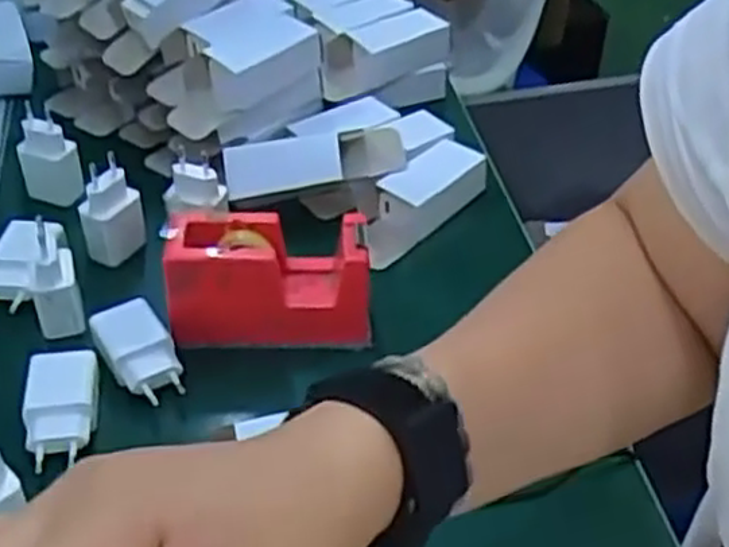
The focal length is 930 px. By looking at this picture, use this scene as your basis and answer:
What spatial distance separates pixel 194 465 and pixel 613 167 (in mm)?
1010

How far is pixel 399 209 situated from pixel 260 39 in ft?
0.57

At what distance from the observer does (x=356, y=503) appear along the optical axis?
0.24 m

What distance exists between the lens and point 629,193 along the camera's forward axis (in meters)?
0.36

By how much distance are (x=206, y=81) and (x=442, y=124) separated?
0.629ft

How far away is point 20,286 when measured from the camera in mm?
633

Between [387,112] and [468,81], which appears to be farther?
[468,81]

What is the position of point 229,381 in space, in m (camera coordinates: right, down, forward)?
(-0.086, 0.069, 0.596)

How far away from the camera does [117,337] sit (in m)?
0.59

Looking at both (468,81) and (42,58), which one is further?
(468,81)

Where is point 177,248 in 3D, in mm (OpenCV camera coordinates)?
(-116, -15, 578)

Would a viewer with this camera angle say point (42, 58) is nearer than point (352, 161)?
No

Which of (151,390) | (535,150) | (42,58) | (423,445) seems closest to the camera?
(423,445)

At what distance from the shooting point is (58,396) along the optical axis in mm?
554

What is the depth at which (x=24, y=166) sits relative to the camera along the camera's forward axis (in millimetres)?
717

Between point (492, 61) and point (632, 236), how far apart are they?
0.91 m

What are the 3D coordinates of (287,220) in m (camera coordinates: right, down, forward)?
(-0.060, -0.041, 0.724)

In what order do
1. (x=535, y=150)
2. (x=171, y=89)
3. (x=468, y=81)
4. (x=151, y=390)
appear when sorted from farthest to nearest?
(x=468, y=81) → (x=535, y=150) → (x=171, y=89) → (x=151, y=390)

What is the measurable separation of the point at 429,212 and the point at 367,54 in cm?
17.7

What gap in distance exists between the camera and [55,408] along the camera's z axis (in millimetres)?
549

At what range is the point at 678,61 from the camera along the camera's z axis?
304 mm

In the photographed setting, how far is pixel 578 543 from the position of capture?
19.19 inches

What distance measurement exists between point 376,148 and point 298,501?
1.694 ft
